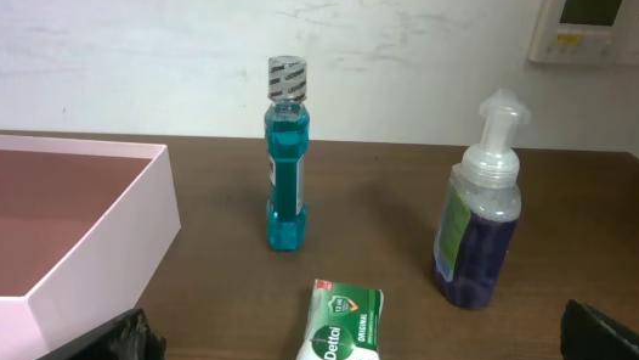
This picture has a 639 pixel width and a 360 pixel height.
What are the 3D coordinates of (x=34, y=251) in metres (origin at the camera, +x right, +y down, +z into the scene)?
(-0.262, 0.066, 0.374)

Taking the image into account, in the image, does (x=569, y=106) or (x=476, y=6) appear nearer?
(x=476, y=6)

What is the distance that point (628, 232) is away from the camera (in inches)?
17.20

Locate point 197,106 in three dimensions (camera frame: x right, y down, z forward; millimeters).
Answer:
(-183, -111, 607)

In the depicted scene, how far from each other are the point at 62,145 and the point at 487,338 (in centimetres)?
40.7

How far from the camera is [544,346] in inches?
11.59

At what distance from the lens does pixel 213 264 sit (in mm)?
368

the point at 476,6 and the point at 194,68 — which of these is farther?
the point at 194,68

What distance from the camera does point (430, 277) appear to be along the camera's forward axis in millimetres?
360

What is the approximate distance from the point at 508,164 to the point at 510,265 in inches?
5.58

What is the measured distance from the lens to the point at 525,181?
1.763 feet

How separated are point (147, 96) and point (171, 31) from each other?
10.7cm

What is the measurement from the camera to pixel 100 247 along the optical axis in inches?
10.40

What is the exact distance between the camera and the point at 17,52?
567 mm

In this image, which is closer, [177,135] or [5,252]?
[5,252]

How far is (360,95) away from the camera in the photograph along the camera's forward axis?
0.599 m

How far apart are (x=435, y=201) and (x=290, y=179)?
8.63 inches

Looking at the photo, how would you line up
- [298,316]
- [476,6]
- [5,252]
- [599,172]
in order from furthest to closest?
[599,172]
[476,6]
[5,252]
[298,316]

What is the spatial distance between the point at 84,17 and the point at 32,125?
0.201 meters

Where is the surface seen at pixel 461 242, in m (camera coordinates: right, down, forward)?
(0.113, 0.050, 0.307)

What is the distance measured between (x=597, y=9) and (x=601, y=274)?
0.379 metres

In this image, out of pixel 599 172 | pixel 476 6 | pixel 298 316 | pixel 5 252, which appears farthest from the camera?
pixel 599 172

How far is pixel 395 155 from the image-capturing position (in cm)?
59.7
